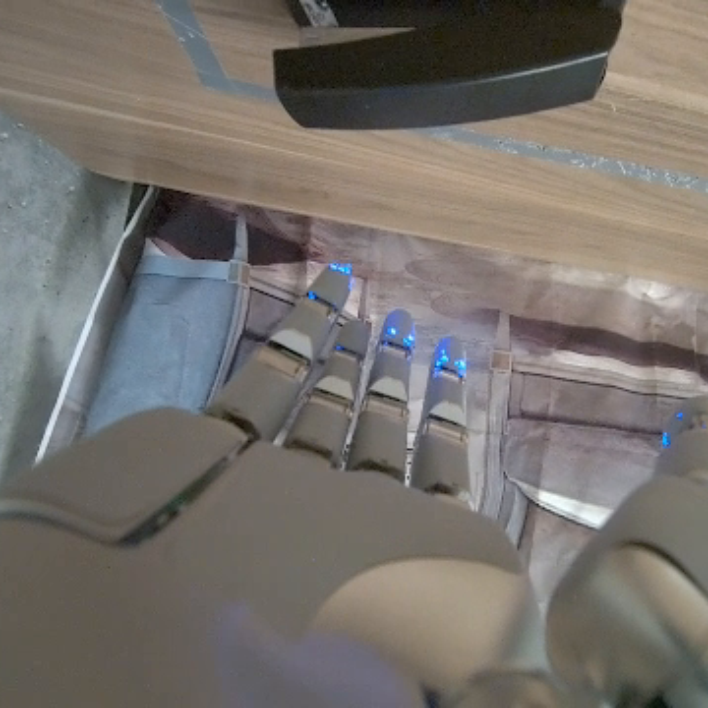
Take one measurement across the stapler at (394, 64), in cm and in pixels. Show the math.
True size: about 14.1 cm
Edges: (274, 64), (606, 64)
Size in pixels = 606 - 274 = 332 px
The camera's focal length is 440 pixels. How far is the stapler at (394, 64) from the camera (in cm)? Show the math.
Depth = focal length * true size / size in pixels = 440 * 14.1 / 332 = 18.7 cm
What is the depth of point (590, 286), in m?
0.588
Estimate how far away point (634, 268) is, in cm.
55.2
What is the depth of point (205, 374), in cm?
52.0
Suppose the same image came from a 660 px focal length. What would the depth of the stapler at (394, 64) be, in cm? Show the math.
Depth = focal length * true size / size in pixels = 660 * 14.1 / 332 = 28.0 cm
